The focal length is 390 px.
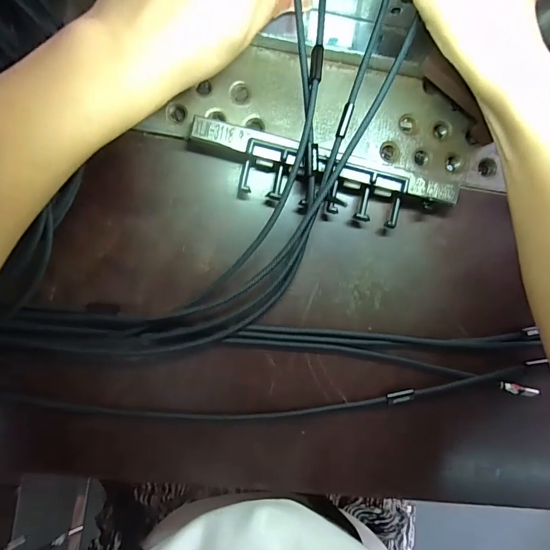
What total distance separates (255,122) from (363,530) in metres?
0.392

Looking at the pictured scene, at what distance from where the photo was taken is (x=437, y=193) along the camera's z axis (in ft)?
0.837

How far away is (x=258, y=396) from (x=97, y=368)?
0.110 meters

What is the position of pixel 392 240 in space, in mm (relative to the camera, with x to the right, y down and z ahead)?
(83, -25, 272)

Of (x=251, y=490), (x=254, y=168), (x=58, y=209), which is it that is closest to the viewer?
(x=58, y=209)

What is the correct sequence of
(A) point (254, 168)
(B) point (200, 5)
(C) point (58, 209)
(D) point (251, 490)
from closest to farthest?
(B) point (200, 5) → (C) point (58, 209) → (A) point (254, 168) → (D) point (251, 490)

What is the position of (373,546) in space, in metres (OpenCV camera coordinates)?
(0.097, 0.268, 0.380)

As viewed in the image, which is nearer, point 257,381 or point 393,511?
point 257,381

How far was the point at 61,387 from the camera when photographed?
25.9cm

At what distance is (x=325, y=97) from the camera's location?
267mm

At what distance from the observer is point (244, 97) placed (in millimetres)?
260

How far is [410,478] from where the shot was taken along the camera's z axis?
30.0 cm

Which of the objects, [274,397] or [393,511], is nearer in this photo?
[274,397]

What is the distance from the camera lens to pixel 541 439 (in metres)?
0.274

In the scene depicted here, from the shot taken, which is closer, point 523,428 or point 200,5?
point 200,5

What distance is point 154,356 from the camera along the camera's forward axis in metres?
0.256

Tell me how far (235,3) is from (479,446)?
1.103 feet

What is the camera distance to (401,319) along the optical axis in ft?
0.901

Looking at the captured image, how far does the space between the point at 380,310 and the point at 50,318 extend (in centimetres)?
21.8

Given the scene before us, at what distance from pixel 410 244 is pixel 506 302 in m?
0.082

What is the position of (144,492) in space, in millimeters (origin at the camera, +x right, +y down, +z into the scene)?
(-137, 229, 406)

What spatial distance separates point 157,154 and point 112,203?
0.142ft

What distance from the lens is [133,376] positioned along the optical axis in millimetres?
257
